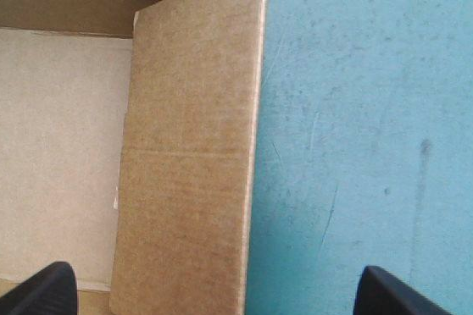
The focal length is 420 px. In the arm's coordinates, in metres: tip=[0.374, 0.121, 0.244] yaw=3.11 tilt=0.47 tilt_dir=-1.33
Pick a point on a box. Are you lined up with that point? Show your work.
Box: at (40, 190)
Spot straight below the gripper: (228, 277)
Gap right in the picture ≈ -0.144 m
Gap up in the picture ≈ 0.041 m
Picture right, in the arm's axes = (cos(yaw), sin(yaw)) = (cos(3.11), sin(3.11)) = (-1.000, 0.032)
Picture up, in the arm's axes = (-sin(yaw), cos(yaw)) = (-0.032, -1.000)
Move = gap right × picture right + gap up × picture up = -0.144 × (-1.000, 0.032) + 0.041 × (-0.032, -1.000) = (0.143, -0.046) m
New position = tip + move = (0.374, 0.121) + (0.143, -0.046) = (0.517, 0.075) m
Distance to move = √(0.143² + (-0.046)²) = 0.150 m
Lined up (within 0.02 m)? 0.150 ≥ 0.02, so no
